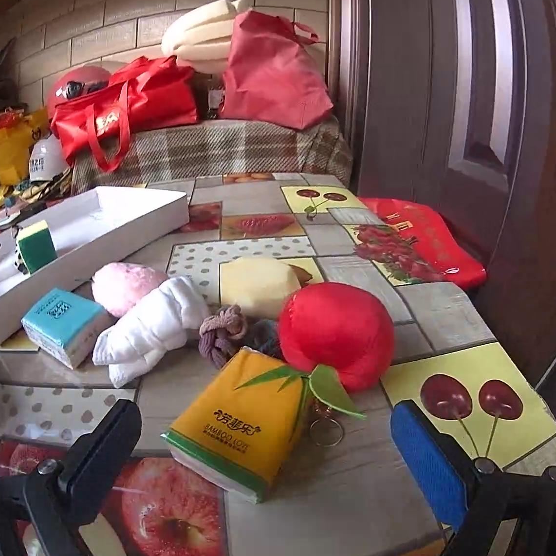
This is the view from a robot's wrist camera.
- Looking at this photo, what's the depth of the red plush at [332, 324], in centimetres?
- Roughly 14.5 cm
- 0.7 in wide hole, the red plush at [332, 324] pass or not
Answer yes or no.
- No
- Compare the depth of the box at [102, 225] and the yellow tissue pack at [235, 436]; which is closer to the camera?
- The yellow tissue pack
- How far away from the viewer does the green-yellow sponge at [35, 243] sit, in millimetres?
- Roughly 257 mm
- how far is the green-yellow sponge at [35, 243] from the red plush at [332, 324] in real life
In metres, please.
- Roughly 0.324 m
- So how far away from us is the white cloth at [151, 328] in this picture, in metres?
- Roughly 0.175 m
